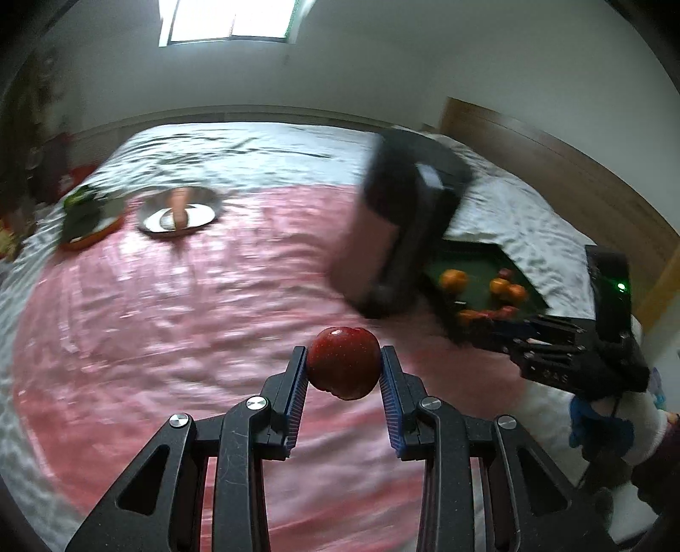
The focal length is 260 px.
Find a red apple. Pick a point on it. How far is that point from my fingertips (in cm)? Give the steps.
Where the fingertips would meet: at (340, 354), depth: about 13.1 cm
Red apple: at (343, 367), depth: about 10.0 cm
Forward = object depth - fingertip depth = 10.0 - 13.1 = -3.1 cm
Right of the fingertips: about 0.1 cm
Down from the fingertips: about -0.2 cm
Distance = sqrt(forward^2 + right^2 + down^2) = sqrt((-3.1)^2 + 0.1^2 + (-0.2)^2) = 3.1 cm
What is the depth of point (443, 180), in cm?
19.6
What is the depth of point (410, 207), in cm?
24.6
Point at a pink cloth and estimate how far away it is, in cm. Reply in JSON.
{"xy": [170, 331], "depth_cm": 24.7}
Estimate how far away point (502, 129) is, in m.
1.132
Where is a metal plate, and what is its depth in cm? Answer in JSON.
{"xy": [179, 212], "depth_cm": 36.8}
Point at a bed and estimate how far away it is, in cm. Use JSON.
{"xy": [264, 144], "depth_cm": 83.4}
